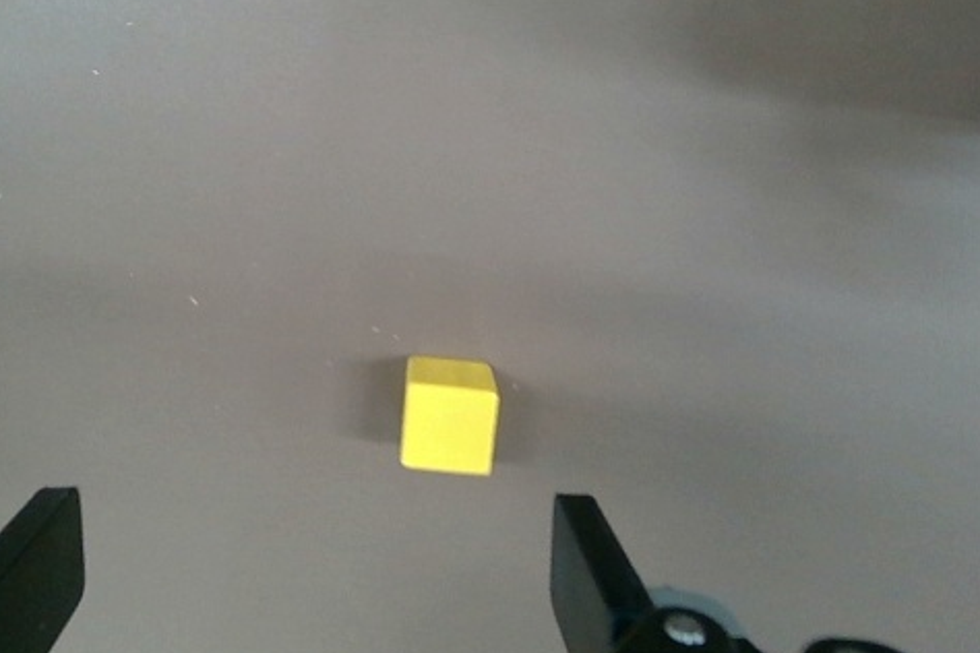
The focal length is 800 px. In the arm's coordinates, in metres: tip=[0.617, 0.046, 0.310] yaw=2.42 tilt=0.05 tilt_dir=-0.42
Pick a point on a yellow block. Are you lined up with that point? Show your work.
Yellow block: pixel (451, 399)
Spot straight below the gripper: (378, 254)
Offset right in the image: about 0.041 m
Offset up in the image: about -0.072 m
Image right, in the arm's axes = (cos(yaw), sin(yaw)) = (cos(2.42), sin(2.42)) = (-0.751, 0.661)
Image up, in the arm's axes = (-sin(yaw), cos(yaw)) = (-0.661, -0.751)
Move = offset right * image right + offset up * image up = 0.041 * (-0.751, 0.661) + (-0.072) * (-0.661, -0.751) = (0.017, 0.081) m
Target = tip + move = (0.617, 0.046) + (0.017, 0.081) = (0.634, 0.127) m
Length of the move = sqrt(0.017^2 + 0.081^2) = 0.083 m
Lined up (within 0.02 m)? 0.083 >= 0.02, so no
